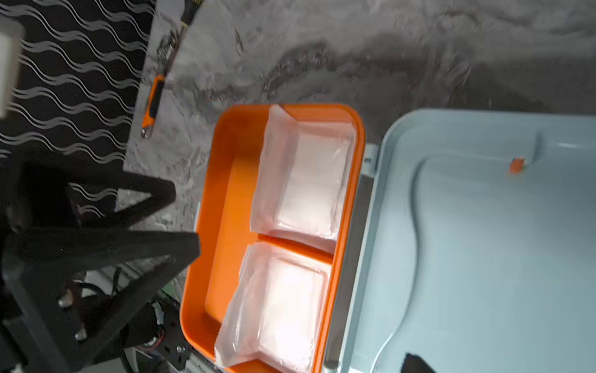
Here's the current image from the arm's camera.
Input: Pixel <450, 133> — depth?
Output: Approximately 21.4 cm
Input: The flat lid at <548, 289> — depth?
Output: Approximately 18.4 cm
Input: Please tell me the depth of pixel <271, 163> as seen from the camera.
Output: Approximately 27.8 cm
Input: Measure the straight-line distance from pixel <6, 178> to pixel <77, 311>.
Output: Approximately 7.1 cm
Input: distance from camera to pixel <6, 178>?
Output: Approximately 14.6 cm
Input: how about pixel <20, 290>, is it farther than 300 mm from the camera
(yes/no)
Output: No
